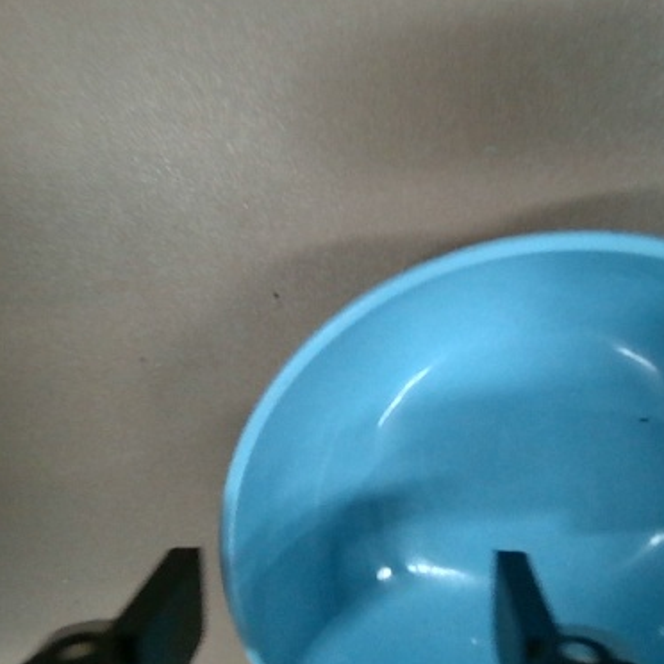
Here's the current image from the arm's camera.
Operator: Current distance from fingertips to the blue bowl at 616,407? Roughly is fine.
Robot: 0.08 m.
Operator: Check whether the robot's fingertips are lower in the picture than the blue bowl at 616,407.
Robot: Yes.
